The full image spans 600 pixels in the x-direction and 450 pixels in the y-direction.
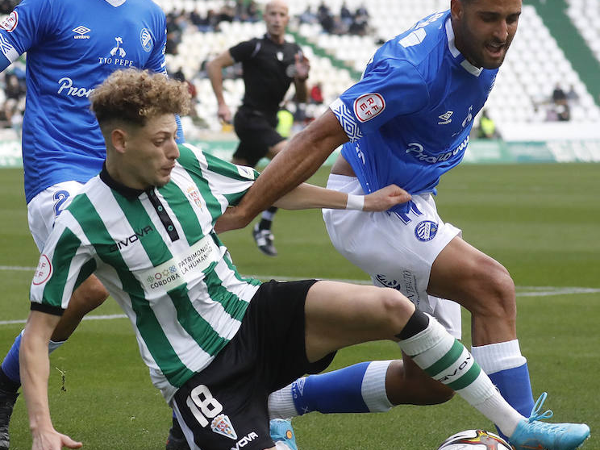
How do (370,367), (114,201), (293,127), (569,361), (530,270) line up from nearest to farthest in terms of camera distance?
(114,201), (370,367), (569,361), (530,270), (293,127)

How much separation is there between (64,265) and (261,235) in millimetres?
9159

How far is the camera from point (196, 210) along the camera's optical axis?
180 inches

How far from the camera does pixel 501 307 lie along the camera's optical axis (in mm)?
4987

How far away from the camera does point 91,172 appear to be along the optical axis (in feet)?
18.9

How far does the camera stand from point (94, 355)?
7.69 m

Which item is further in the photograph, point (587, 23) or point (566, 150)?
point (587, 23)

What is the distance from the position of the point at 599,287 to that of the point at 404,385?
6.04 metres

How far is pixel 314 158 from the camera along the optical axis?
4.82 m

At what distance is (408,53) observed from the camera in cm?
501

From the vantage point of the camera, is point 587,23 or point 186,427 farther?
point 587,23

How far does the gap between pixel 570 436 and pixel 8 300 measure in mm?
6192

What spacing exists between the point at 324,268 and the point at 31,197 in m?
6.57

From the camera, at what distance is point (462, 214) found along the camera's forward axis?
59.7 feet

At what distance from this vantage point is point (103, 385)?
6.79m

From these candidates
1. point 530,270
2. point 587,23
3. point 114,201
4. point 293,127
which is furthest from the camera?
point 587,23

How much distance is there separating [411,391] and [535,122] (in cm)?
3499

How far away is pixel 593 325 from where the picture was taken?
29.0 ft

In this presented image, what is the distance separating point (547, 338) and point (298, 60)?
253 inches

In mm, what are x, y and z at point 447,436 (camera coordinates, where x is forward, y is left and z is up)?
(5680, -593, -847)

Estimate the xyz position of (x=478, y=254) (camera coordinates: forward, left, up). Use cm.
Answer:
(505, -64, -11)

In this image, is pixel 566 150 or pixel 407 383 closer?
pixel 407 383

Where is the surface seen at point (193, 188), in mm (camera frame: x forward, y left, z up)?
(4626, 347, 120)
